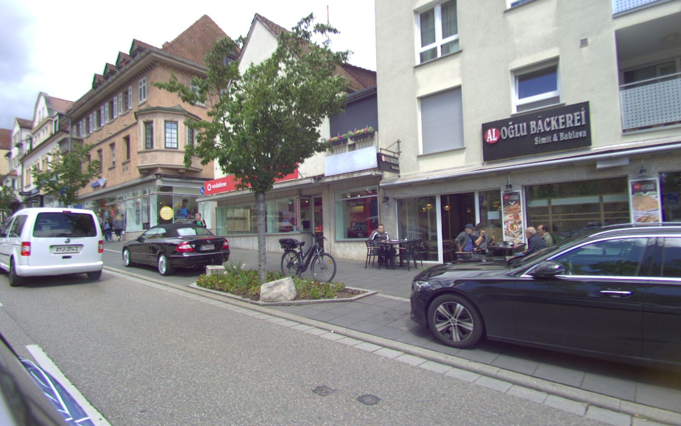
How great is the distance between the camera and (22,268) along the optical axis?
733 cm

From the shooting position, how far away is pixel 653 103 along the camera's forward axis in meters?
7.57

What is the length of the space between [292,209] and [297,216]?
79.2 inches

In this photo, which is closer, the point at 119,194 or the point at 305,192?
the point at 305,192

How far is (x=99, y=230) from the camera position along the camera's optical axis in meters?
8.30

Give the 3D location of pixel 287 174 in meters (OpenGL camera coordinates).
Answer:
(-1.24, 0.87, -8.31)

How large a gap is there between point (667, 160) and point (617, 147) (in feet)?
2.87

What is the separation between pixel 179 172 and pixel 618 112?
19.8m

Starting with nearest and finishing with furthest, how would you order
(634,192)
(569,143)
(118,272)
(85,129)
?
(634,192) < (569,143) < (118,272) < (85,129)

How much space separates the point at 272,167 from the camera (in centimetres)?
819

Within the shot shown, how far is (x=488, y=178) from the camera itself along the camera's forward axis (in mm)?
9662

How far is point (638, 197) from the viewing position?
25.3 feet

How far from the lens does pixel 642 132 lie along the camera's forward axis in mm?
7669

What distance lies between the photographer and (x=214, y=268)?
10742 millimetres

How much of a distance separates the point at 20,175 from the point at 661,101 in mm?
58056

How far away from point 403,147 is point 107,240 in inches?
335

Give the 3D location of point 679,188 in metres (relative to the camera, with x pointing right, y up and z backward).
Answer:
(21.24, 1.49, -22.61)

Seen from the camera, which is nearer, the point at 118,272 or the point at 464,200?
the point at 118,272

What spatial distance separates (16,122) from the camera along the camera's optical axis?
45378 millimetres

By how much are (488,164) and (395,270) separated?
376 cm

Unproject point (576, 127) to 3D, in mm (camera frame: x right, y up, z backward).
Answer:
(5494, 1929, -8347)

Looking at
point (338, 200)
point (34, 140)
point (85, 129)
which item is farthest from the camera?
point (34, 140)

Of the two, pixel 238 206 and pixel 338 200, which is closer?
pixel 338 200
